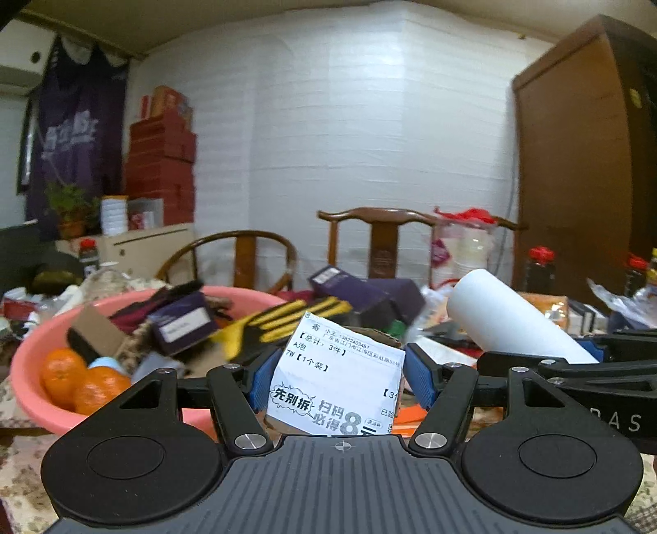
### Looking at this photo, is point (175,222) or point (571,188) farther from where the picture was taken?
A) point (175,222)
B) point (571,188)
A

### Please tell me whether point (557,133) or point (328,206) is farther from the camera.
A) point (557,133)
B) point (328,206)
B

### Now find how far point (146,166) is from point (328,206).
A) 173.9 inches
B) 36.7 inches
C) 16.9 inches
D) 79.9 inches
B

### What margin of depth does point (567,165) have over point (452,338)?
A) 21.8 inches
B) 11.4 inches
A

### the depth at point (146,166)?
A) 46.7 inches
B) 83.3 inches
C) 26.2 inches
A

